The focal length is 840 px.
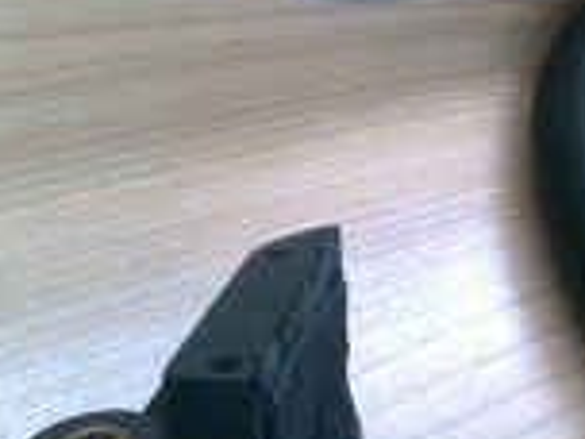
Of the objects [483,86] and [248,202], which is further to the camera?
[483,86]

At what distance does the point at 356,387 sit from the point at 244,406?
0.093m

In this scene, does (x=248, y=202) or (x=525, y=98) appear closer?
(x=248, y=202)

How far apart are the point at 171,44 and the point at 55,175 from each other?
0.041 metres

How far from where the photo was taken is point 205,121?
0.189 m

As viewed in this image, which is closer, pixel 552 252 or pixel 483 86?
pixel 552 252

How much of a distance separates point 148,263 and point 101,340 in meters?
0.018

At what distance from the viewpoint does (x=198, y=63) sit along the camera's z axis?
19.5 centimetres

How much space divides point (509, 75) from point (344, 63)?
0.141 ft

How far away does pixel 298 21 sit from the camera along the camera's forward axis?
0.675 feet

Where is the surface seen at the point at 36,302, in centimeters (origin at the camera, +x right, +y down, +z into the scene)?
(-4.5, 1.5, 16.4)

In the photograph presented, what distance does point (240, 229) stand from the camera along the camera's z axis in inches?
6.99

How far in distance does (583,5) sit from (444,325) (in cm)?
9.2

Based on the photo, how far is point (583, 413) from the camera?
16.8 centimetres

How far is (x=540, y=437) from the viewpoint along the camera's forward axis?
6.47 inches

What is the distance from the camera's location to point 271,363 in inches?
3.12

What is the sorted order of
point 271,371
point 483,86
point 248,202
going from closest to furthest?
point 271,371, point 248,202, point 483,86

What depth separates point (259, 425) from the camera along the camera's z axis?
7.5cm

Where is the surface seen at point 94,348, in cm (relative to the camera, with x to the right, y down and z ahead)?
(-3.5, 2.4, 16.2)

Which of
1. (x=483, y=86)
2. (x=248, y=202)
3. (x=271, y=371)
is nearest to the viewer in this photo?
(x=271, y=371)

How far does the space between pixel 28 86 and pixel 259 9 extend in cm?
5.4

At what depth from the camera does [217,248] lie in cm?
17.5

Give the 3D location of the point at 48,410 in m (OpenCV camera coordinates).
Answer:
(-0.041, 0.034, 0.155)
